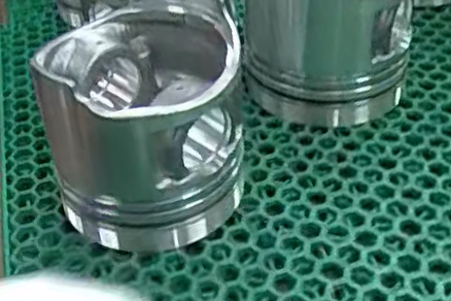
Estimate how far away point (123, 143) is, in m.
0.270
